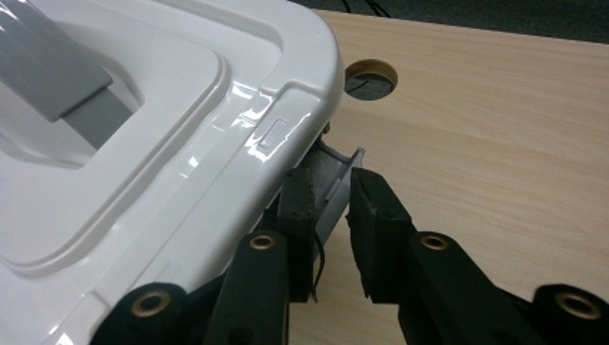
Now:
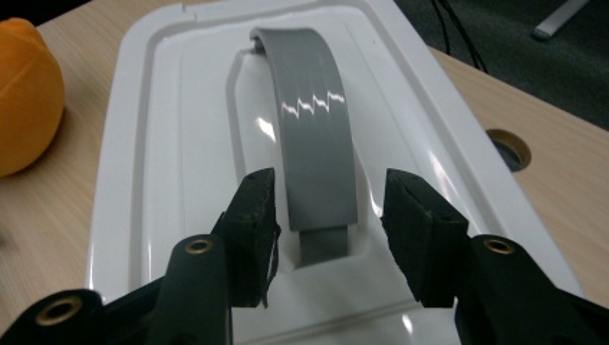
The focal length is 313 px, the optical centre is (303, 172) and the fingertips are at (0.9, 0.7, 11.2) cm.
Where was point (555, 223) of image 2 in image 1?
[432, 132]
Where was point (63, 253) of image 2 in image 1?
out of view
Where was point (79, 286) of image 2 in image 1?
out of view
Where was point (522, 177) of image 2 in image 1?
[391, 98]
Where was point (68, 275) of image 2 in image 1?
out of view
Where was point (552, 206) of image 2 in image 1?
[427, 116]
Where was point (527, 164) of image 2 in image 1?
[396, 85]
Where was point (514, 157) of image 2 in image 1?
[388, 83]
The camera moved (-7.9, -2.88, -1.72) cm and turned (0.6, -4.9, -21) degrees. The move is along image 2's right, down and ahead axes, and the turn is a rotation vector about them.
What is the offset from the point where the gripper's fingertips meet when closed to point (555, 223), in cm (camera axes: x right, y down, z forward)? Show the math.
In image 1: (432, 132)
Lens distortion: small
With the camera's turn undone = (432, 132) rotated by (-0.6, 4.9, 21) degrees = (469, 190)
Shift in x = 469 - 555 = -86 px
Pixels from centre = 469 - 303 = 166 px
Depth = (focal length × move right - pixels from centre × move ahead) / shift = (313 × (-7.9) - 166 × (-1.72)) / (-86) = (-2472.7 - (-285.52)) / (-86) = -2187.18 / (-86) = 25.4 cm
Right of the camera ≈ 20.6 cm
Down from the camera ≈ 4.2 cm
Offset = (right, down, depth) - fingertips = (20.6, 4.2, 25.4) - (0.9, 0.7, 11.2) = (19.7, 3.5, 14.2) cm
If I closed now, would that point be between the fingertips? no
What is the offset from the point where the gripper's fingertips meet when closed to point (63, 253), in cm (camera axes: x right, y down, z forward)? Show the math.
In image 1: out of view, so can't triangulate
Depth by eye ≈ 25.5 cm
Right of the camera ≈ -19.8 cm
Down from the camera ≈ 6.7 cm
Offset = (right, down, depth) - fingertips = (-19.8, 6.7, 25.5) - (0.9, 0.7, 11.2) = (-20.7, 6.0, 14.3) cm
If I closed now, would that point be between the fingertips? no
